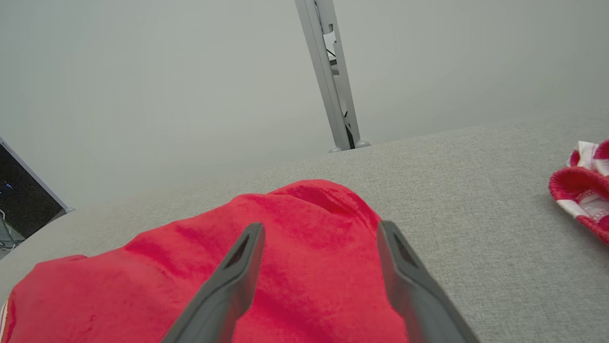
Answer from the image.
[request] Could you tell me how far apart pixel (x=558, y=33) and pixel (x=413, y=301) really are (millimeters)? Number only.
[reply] 688
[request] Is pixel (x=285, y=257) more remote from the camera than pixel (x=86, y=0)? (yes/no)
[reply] no
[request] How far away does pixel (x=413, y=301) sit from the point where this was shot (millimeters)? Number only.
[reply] 73
